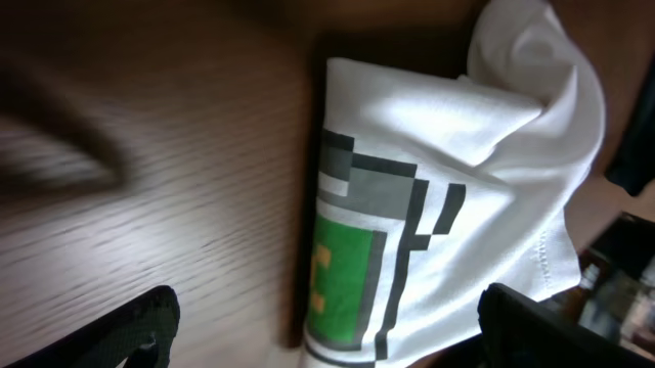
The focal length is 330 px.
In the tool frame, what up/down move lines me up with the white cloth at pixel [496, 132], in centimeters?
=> up 3.0
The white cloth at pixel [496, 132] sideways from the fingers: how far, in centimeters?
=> right 7.2
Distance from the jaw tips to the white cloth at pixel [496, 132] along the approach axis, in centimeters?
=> 6.6
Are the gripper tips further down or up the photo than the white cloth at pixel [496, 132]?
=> down
